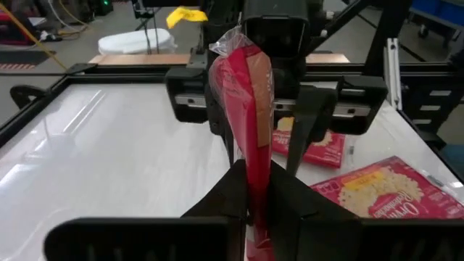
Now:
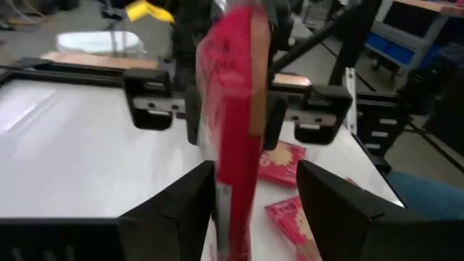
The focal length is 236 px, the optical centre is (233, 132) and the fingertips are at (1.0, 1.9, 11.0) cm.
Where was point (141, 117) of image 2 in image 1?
[181, 110]
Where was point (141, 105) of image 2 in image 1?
[181, 101]
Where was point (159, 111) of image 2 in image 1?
[198, 105]
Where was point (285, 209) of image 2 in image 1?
[327, 189]
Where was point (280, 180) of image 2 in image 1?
[320, 161]
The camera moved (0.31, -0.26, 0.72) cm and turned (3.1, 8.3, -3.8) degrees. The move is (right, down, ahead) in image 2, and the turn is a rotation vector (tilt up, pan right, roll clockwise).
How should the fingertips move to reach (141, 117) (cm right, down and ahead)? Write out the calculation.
Same point in image 1: (181, 110)
Lens distortion: small
Without the rotation = (181, 110) rotated by (-3.1, -8.3, 3.8) degrees = (145, 117)
Disparity in x = 145 - 141 = 4 px, too small to triangulate
Depth by eye ≈ 19.5 cm
Right of the camera = (x - centre x) × depth / focal length = (141 - 233) × 19.5 / 236 = -7.6 cm
Down from the camera = (y - centre y) × depth / focal length = (117 - 132) × 19.5 / 236 = -1.2 cm
From the fingertips = (right, down, depth) - fingertips = (-7.6, -1.2, 19.5) - (1.0, 1.9, 11.0) = (-8.6, -3.1, 8.5) cm
Would the fingertips close on that exact spot? no
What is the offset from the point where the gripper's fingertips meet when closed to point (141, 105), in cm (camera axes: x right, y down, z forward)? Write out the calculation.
Same point in image 1: (181, 101)
Lens distortion: small
Without the rotation = (181, 101) rotated by (-3.1, -8.3, 3.8) degrees = (146, 108)
Disparity in x = 146 - 141 = 5 px, too small to triangulate
Depth by eye ≈ 18.6 cm
Right of the camera ≈ -7.4 cm
Down from the camera ≈ -2.2 cm
From the fingertips = (right, down, depth) - fingertips = (-7.4, -2.2, 18.6) - (1.0, 1.9, 11.0) = (-8.4, -4.1, 7.6) cm
Would the fingertips close on that exact spot? no
